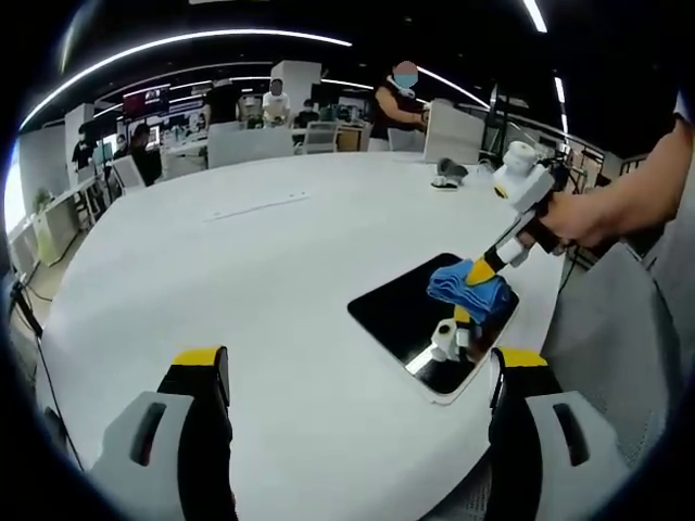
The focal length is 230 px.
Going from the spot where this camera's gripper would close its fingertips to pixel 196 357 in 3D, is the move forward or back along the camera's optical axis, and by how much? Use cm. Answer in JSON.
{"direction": "back", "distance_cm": 4.5}

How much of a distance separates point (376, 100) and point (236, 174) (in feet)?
4.280

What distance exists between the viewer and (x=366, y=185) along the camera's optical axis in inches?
29.71

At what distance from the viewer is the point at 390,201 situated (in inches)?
24.75

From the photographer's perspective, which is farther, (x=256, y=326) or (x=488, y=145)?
(x=488, y=145)

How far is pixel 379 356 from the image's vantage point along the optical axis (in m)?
0.229

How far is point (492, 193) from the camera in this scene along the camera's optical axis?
904 millimetres

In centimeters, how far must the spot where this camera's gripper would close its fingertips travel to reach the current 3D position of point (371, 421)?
10.7

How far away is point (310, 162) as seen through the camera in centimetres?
104.7

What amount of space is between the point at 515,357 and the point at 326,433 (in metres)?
0.164

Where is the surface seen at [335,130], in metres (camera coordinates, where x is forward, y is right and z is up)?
(2.917, -0.304, 1.835)

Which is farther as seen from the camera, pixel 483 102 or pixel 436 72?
pixel 483 102

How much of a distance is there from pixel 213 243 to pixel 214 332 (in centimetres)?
23.0

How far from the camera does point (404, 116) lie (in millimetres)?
1446

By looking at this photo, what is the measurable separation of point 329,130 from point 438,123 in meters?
2.197

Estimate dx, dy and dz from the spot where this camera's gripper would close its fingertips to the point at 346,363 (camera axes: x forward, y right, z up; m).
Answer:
(0.097, -0.007, -0.057)

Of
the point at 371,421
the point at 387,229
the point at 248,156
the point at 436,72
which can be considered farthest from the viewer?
the point at 436,72

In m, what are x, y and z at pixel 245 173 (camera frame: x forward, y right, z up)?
(0.868, -0.479, 0.374)

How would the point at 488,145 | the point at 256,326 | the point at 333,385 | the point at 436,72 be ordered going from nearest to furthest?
the point at 333,385 < the point at 256,326 < the point at 488,145 < the point at 436,72

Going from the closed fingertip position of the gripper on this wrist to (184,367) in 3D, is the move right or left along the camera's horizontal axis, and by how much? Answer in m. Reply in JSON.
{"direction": "left", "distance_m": 0.072}

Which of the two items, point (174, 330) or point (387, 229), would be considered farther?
point (387, 229)

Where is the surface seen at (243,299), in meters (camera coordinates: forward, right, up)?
(0.283, -0.153, -0.054)

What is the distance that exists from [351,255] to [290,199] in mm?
314

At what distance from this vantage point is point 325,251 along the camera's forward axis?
39.4 cm

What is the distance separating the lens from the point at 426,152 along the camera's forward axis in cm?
118.3

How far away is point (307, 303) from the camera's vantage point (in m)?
0.288

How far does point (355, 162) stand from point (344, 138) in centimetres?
364.4
